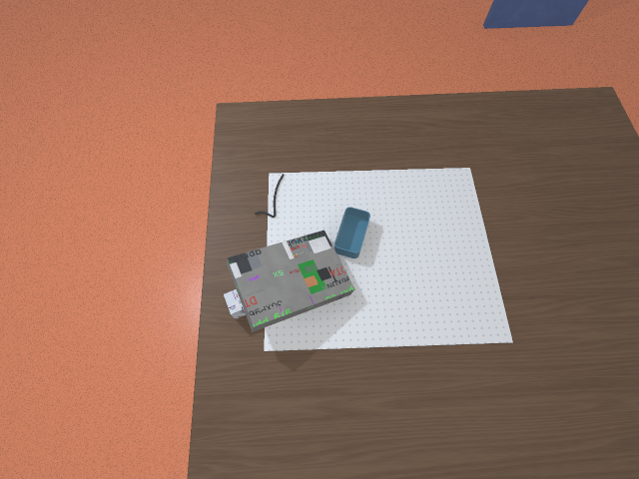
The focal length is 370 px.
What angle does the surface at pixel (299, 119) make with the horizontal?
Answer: 0 degrees
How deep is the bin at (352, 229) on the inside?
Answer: 3.1 cm
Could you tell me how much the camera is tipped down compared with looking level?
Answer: 65 degrees
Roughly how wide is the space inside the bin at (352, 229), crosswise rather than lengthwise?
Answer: 5.3 cm
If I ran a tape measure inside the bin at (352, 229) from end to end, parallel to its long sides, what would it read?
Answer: 9.9 cm
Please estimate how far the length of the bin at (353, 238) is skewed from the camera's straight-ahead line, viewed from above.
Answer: 17 degrees
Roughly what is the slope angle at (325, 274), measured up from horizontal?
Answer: 14 degrees
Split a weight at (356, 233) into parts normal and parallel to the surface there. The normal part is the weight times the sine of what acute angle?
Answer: 90 degrees
